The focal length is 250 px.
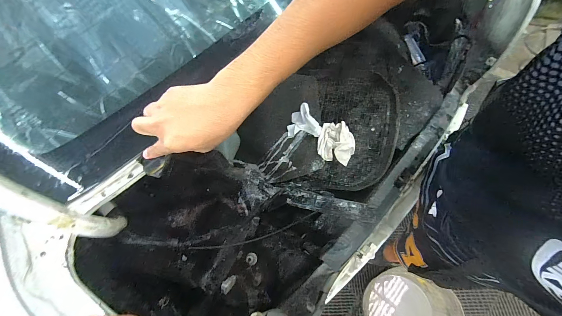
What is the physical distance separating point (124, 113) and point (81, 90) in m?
0.062

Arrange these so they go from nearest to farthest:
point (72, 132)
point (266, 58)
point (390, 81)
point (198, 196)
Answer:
point (266, 58) → point (72, 132) → point (198, 196) → point (390, 81)

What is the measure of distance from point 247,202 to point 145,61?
42.6 cm

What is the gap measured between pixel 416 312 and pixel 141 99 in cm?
119.0

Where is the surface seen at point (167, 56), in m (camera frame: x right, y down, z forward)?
(-0.167, -0.150, 0.371)

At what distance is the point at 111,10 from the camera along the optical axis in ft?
1.176

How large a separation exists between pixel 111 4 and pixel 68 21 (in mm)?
61

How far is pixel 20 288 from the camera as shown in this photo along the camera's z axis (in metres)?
0.302

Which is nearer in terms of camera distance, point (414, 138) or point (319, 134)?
point (414, 138)

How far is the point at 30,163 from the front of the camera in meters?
0.334

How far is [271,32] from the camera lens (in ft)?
0.896

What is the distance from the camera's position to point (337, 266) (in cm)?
61.1

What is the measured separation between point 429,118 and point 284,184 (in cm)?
49.2

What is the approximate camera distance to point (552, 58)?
0.646ft

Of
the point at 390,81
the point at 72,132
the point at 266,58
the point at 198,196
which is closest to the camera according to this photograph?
the point at 266,58

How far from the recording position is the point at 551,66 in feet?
0.657

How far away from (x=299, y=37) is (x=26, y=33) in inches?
14.57

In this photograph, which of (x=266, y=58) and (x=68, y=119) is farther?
(x=68, y=119)

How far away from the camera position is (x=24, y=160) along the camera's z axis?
332 mm

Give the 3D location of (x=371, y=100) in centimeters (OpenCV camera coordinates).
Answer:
(29.8, -18.8, 83.1)

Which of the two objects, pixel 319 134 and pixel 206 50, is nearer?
pixel 206 50

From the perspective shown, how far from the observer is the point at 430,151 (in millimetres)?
716

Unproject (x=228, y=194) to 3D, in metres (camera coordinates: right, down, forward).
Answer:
(-0.147, 0.105, 0.714)
